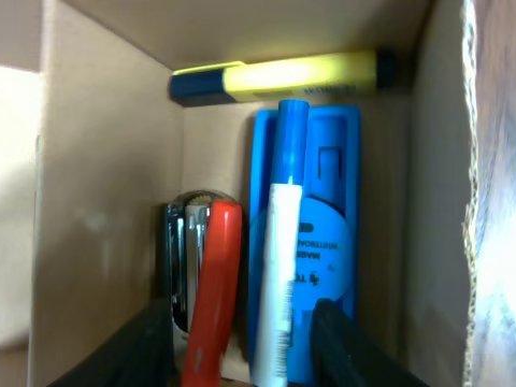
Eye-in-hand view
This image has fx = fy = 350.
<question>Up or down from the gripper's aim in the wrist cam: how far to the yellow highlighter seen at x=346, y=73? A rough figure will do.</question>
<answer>Up by 5 cm</answer>
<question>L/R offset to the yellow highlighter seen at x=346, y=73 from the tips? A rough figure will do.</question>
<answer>Right by 5 cm</answer>
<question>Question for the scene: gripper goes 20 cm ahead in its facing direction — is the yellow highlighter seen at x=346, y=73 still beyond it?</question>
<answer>No</answer>
